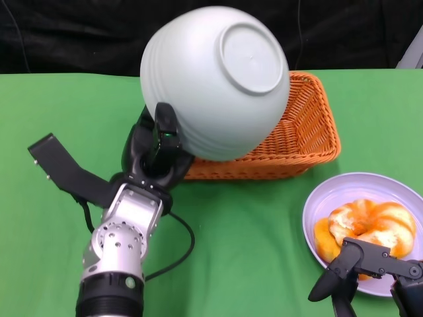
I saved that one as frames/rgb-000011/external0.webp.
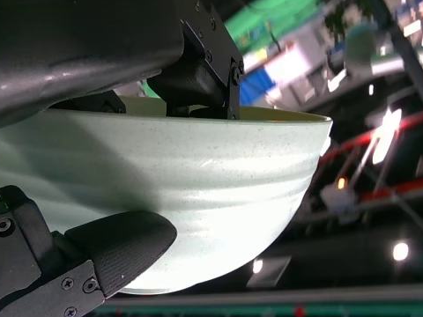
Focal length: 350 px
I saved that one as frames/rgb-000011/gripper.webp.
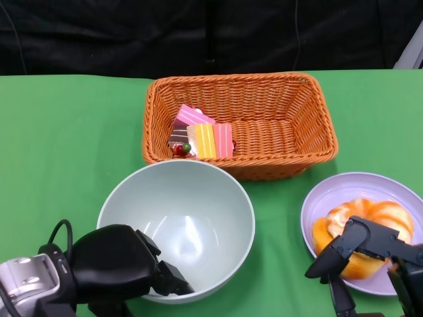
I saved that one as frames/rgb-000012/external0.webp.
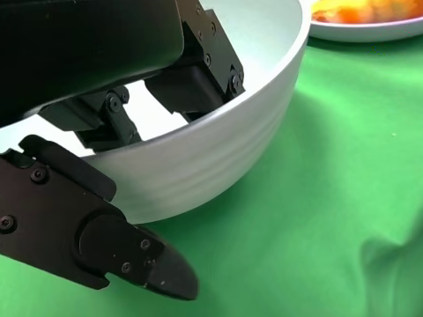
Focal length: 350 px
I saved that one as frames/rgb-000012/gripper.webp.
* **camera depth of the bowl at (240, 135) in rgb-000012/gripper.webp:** 0.15 m.
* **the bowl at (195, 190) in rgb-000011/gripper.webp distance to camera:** 0.12 m.
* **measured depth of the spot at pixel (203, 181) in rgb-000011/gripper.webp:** 0.12 m.
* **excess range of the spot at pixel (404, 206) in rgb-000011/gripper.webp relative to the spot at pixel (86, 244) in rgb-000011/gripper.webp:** 4.09 m.
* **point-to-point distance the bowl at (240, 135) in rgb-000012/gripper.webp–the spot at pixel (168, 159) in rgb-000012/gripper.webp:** 0.03 m.
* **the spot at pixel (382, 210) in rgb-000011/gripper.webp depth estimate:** 4.33 m.
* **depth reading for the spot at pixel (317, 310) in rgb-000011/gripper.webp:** 3.91 m.
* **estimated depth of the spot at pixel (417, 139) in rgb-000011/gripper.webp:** 4.74 m.
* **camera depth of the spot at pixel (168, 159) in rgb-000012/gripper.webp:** 0.14 m.
